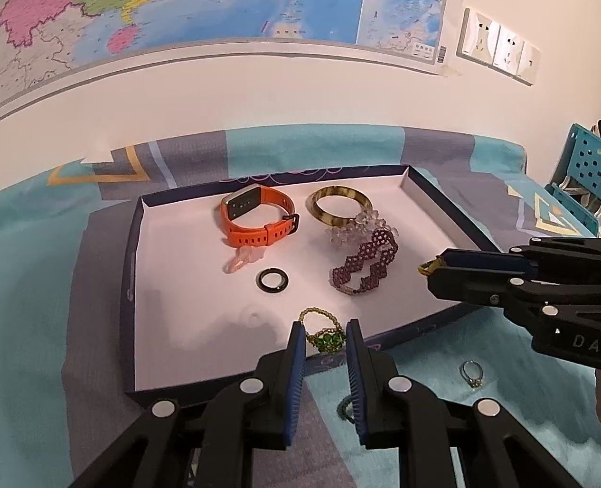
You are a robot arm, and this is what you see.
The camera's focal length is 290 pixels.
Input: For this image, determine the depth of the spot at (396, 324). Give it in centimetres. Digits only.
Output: 19.4
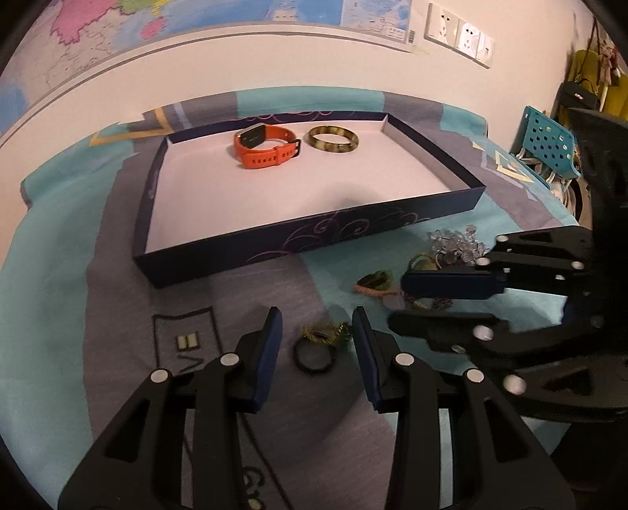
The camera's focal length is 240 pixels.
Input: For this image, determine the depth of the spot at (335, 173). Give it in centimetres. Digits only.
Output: 22.1
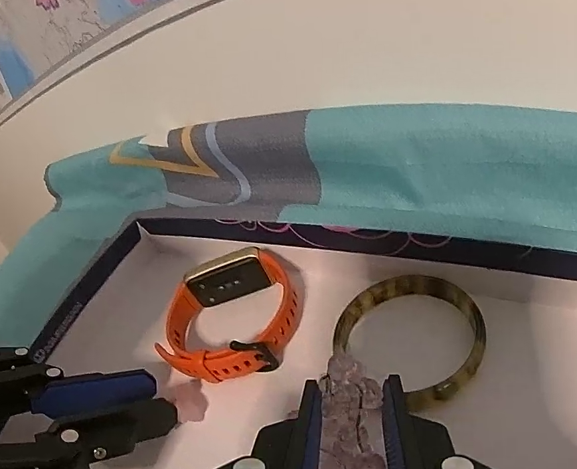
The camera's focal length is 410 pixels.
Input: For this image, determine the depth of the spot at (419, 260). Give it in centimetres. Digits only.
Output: 16.5
